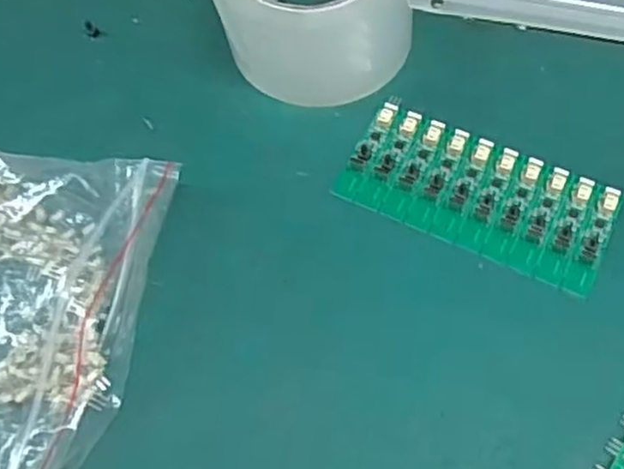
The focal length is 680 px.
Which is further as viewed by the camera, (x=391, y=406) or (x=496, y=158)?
(x=496, y=158)

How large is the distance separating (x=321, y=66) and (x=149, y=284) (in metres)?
0.144

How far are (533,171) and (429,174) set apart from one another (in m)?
0.054

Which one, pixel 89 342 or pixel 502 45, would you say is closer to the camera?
pixel 89 342

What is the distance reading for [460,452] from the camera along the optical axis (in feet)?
0.948

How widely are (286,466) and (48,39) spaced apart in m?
0.286

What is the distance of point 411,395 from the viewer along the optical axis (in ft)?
0.993

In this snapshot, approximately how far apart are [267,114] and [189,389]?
15.9 cm

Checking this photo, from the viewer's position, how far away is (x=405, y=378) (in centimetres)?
30.7

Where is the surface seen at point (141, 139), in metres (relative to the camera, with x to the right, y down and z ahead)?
(-0.088, -0.051, 0.385)

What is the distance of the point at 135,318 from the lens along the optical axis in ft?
1.065

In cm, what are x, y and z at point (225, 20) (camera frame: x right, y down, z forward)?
(-4.3, -11.0, 36.6)

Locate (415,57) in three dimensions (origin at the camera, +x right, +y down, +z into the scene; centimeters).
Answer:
(6.0, -10.2, 39.3)

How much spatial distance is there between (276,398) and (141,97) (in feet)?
0.632

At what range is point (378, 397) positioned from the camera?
0.997 feet

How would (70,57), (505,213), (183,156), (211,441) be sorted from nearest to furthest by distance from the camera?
(211,441) → (505,213) → (183,156) → (70,57)

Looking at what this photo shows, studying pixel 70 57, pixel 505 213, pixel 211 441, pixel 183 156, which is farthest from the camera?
pixel 70 57

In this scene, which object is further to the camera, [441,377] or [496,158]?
[496,158]

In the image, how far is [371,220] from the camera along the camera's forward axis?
34.4cm

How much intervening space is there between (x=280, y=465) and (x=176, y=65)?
23.4 cm

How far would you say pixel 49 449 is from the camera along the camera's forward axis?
0.288 metres

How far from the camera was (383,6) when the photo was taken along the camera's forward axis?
35.8cm

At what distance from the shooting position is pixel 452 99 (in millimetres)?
374
